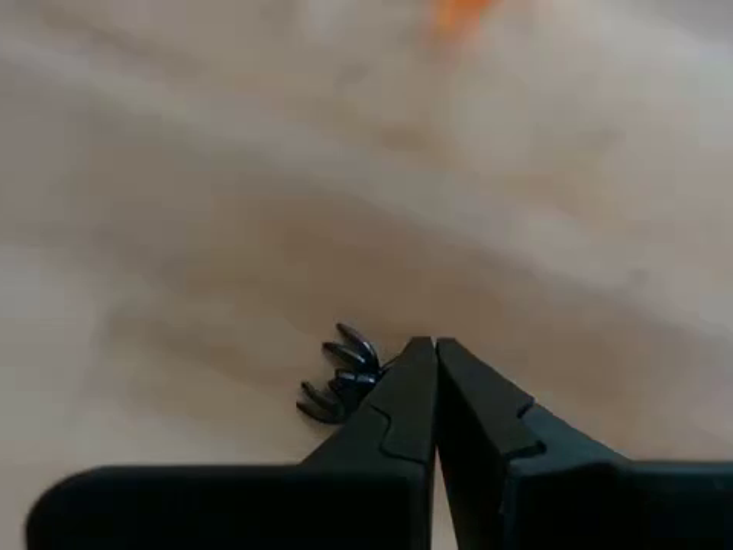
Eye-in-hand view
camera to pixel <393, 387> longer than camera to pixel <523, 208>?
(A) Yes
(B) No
B
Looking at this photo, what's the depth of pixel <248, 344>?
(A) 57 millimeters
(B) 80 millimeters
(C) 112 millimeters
C
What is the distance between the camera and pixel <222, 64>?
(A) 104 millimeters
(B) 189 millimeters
A
